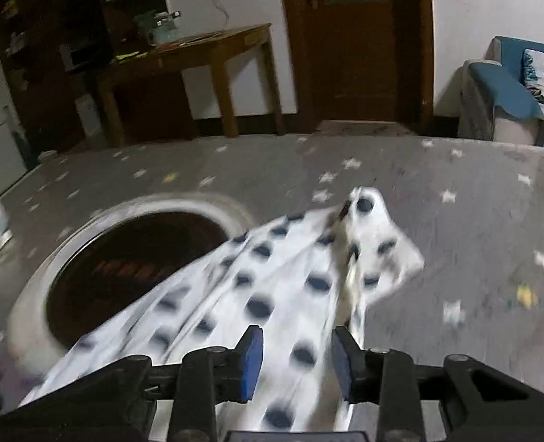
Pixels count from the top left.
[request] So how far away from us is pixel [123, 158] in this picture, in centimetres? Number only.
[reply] 68.5
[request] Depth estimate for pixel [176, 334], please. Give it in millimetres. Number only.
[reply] 281
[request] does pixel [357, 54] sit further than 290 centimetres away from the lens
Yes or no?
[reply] no
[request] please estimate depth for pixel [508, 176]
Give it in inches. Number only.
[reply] 16.2
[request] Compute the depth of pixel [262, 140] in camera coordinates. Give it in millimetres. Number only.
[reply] 616
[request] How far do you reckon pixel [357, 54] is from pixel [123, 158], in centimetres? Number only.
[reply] 194.1
